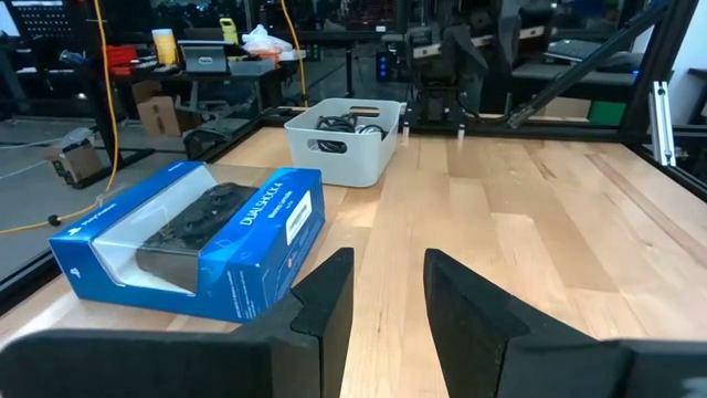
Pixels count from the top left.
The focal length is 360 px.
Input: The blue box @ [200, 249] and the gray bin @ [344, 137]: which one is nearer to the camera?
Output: The blue box.
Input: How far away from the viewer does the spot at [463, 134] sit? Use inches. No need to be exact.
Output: 28 inches.
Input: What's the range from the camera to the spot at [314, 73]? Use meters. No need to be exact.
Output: 3.39 meters.
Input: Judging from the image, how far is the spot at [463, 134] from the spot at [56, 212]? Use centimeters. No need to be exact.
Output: 238 centimeters.
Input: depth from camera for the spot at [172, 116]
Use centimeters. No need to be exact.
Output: 305 centimeters.
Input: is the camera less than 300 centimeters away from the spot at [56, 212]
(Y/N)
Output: Y.
